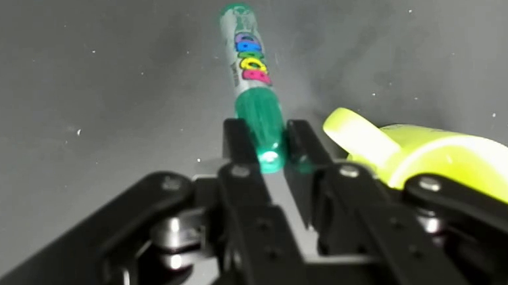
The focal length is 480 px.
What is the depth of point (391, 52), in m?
0.353
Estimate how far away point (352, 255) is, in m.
0.106
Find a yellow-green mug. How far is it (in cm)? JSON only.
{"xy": [378, 143], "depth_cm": 28.2}
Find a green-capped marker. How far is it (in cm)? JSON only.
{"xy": [257, 104], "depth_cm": 17.5}
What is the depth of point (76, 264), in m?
0.092
